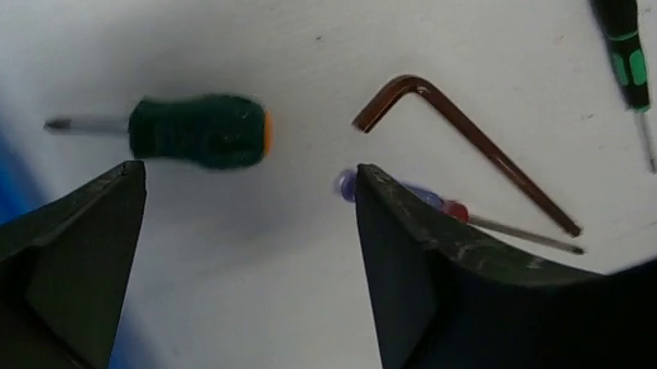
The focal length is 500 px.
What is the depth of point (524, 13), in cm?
24.6
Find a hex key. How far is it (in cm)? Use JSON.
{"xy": [403, 85], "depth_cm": 24.4}
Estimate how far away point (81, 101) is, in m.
0.222
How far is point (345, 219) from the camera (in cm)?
26.7
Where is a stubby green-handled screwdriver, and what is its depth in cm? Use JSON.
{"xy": [215, 132], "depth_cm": 20.9}
